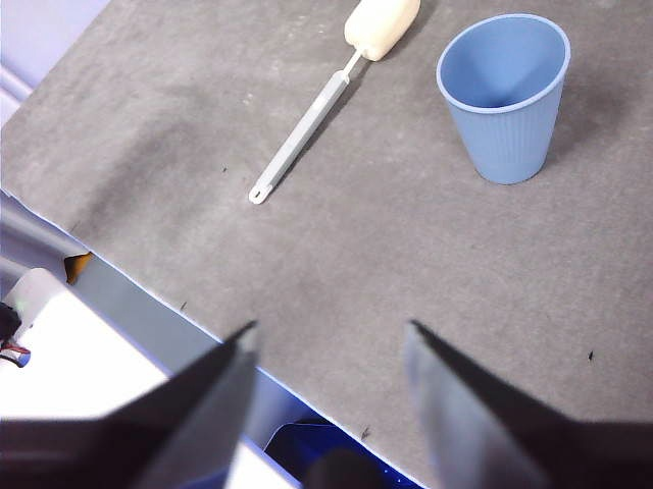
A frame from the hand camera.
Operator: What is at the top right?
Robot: A blue ribbed cup
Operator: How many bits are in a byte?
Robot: A byte normally has eight bits.
Operator: How much more remote from the camera is the cup at pixel (507, 97) than point (581, 319)?
Robot: It's 0.06 metres deeper.
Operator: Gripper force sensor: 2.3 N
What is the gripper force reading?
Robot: The gripper force reading is 2.3 N.
Operator: Which one is closer up, point (189, 163) or point (15, 145)?
Robot: Looks like point (189, 163).
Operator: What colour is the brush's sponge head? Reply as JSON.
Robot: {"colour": "cream"}
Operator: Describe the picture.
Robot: A robot gripper hovers over a grey surface holding a ribbed cup and a long-handled sponge brush.
